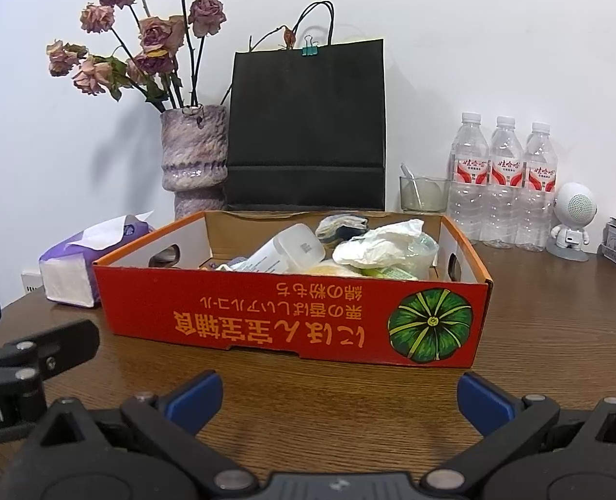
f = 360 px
Of the spot at 122,101 and the spot at 284,400, the shallower in depth is the spot at 284,400.
The spot at 194,188 appears at a camera distance of 60.7 centimetres.
As the crow flies, the spot at 187,108 to the spot at 98,298 is 35.6 centimetres.
From where the picture was taken, the spot at 98,298 is about 37.0 centimetres away.
